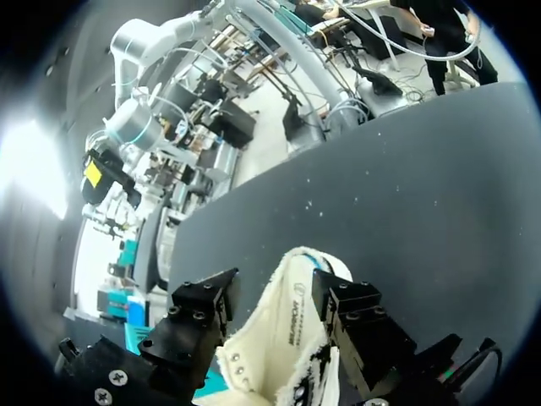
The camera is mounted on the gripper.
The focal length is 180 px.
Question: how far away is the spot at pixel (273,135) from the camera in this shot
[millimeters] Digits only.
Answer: 1809

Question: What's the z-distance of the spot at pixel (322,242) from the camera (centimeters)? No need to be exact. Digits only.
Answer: 21

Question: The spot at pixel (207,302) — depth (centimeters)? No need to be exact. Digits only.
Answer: 7

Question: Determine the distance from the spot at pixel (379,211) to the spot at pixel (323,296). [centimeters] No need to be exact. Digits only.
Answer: 13

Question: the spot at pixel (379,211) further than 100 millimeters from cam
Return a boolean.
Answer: True

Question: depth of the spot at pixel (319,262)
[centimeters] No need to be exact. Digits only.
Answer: 15

